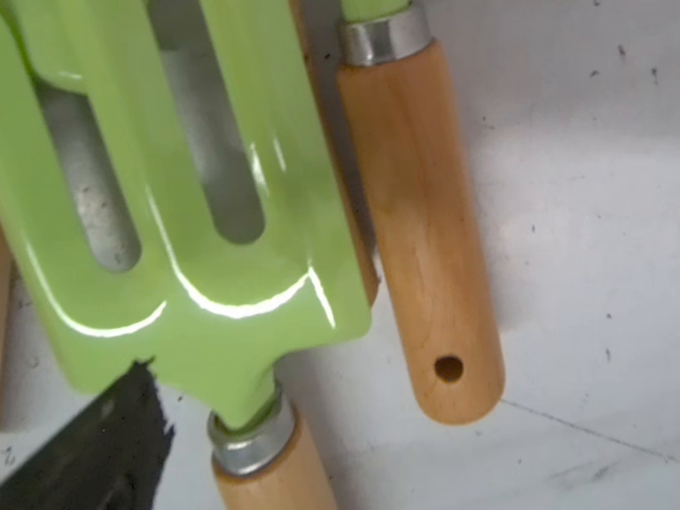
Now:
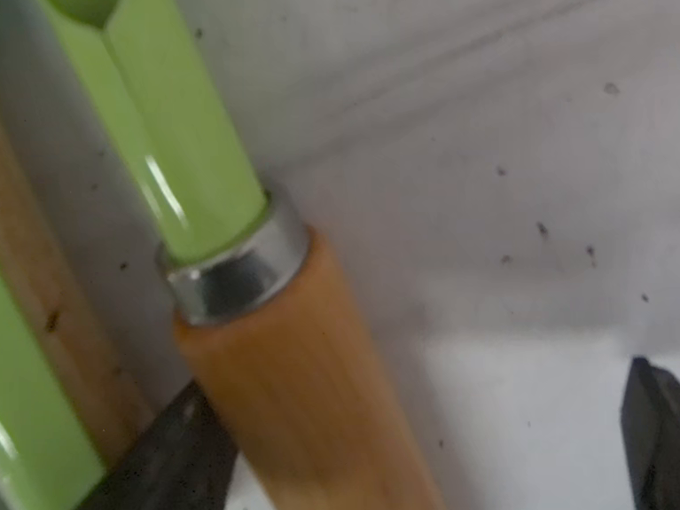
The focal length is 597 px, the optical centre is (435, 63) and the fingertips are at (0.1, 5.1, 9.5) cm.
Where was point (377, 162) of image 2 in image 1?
out of view
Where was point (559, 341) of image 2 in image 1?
[628, 145]
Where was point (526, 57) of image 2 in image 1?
out of view
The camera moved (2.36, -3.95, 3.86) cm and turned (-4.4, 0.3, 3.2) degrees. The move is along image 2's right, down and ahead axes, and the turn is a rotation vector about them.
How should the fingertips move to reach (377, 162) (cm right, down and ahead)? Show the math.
Match in image 1: out of view, so can't triangulate
Depth ≈ 8.8 cm
Right of the camera = (x - centre x) × depth / focal length = (377 - 435) × 8.8 / 597 = -0.9 cm
Down from the camera = (y - centre y) × depth / focal length = (162 - 63) × 8.8 / 597 = 1.5 cm
From the fingertips = (right, down, depth) - fingertips = (-0.9, 1.5, 8.8) - (0.1, 5.1, 9.5) = (-1.0, -3.6, -0.7) cm
If I closed now, would that point be between the fingertips? no
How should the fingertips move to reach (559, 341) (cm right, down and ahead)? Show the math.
Match in image 1: (628, 145)
Lens distortion: small
Without the rotation = (628, 145) rotated by (4.4, -0.3, -3.2) degrees = (626, 88)
Disparity in y = 88 - 341 = -253 px
Pixels from centre = 88 - 63 = 25 px
Depth = (focal length × move down - pixels from centre × move ahead) / disparity = (597 × (-3.95) - 25 × 3.86) / (-253) = (-2358.15 - 96.5) / (-253) = -2454.65 / (-253) = 9.7 cm
Right of the camera ≈ 2.0 cm
Down from the camera ≈ 4.2 cm
From the fingertips = (right, down, depth) - fingertips = (2.0, 4.2, 9.7) - (0.1, 5.1, 9.5) = (1.9, -0.9, 0.2) cm
If I closed now, would that point be between the fingertips? maybe
